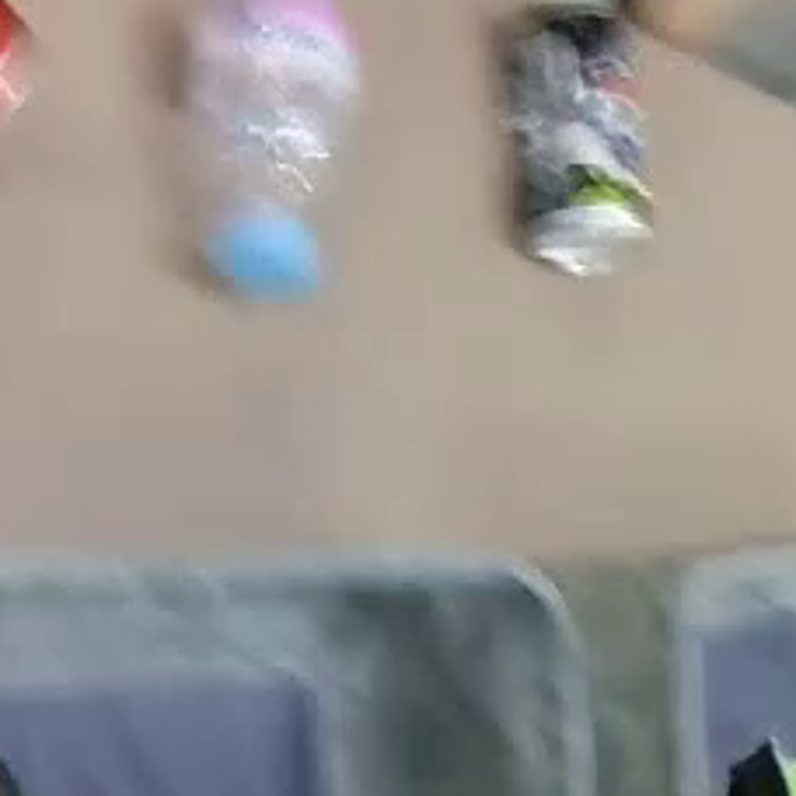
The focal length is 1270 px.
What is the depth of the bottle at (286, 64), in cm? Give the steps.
Real size ~ 5.7 cm
Edges: (190, 64), (357, 64)
Size in pixels = 357 - 190 = 167 px
Depth = focal length * real size / size in pixels = 1270 * 5.7 / 167 = 43.3 cm
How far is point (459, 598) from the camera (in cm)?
40.9
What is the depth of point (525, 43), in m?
0.554
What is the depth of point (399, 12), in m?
0.521
